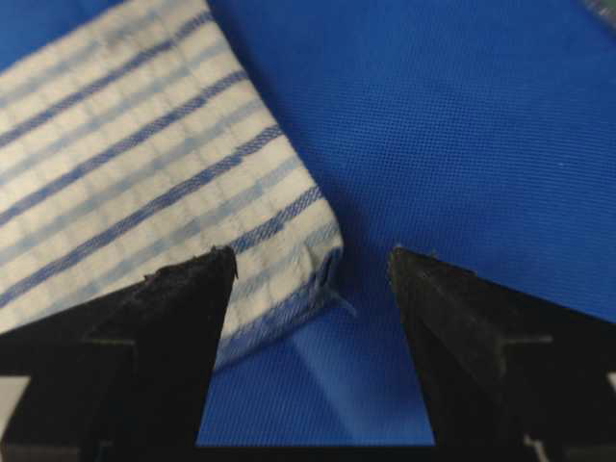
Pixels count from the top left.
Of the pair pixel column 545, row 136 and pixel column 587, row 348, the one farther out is pixel column 545, row 136.
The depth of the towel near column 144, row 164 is 0.224 m.
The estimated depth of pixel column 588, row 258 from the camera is 0.209 m.
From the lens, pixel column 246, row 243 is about 0.211 m away.
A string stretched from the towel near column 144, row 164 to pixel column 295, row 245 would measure 0.063 m.
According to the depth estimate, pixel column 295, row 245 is 0.209 m from the camera.
